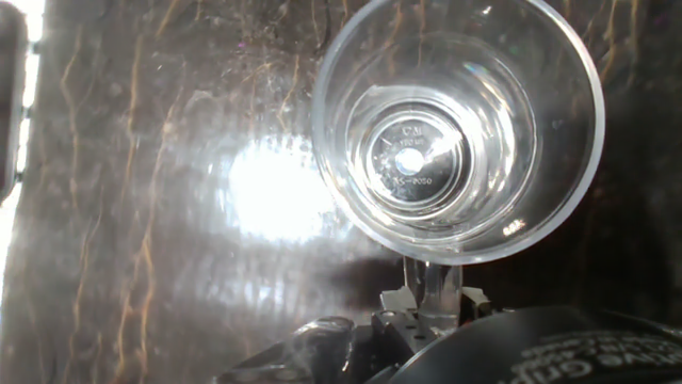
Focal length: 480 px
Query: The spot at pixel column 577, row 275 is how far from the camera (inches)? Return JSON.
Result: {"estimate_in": 13.0}
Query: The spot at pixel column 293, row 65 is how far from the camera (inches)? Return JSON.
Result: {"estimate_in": 12.8}
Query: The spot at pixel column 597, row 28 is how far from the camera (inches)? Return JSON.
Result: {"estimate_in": 12.9}
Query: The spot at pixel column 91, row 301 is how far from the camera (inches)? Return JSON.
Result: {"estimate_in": 12.8}
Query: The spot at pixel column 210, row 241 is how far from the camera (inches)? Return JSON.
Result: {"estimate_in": 12.9}
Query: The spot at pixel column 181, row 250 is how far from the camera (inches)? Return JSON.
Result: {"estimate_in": 12.9}
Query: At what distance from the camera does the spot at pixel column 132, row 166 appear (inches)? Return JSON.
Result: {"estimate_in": 12.8}
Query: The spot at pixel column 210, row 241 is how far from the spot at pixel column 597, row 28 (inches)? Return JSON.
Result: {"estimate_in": 11.8}
